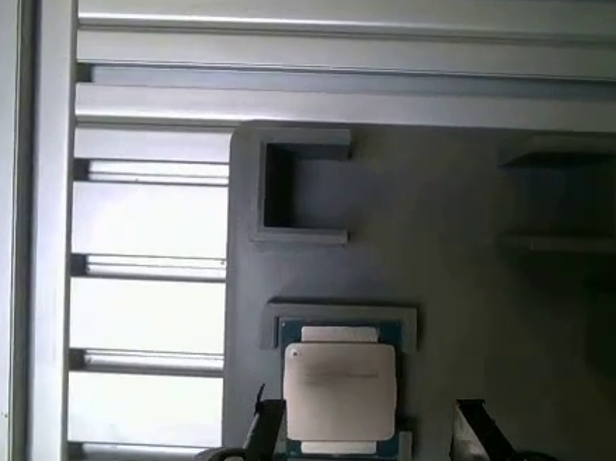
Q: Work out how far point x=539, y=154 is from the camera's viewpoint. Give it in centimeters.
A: 18.9
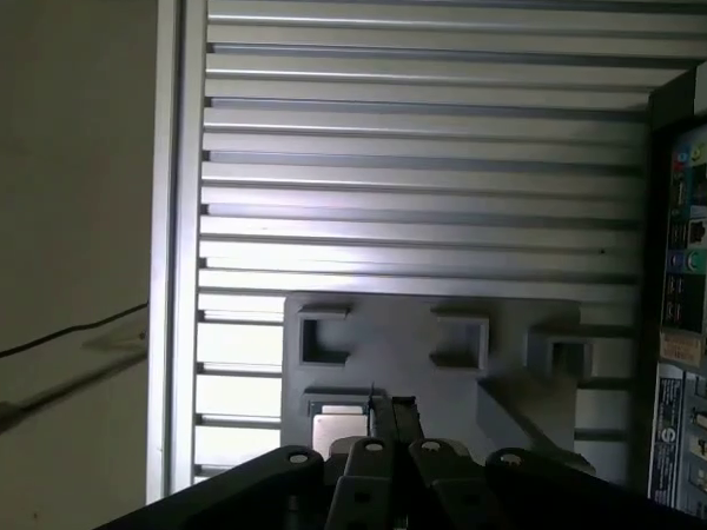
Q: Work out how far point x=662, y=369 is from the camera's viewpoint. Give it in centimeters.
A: 32.3
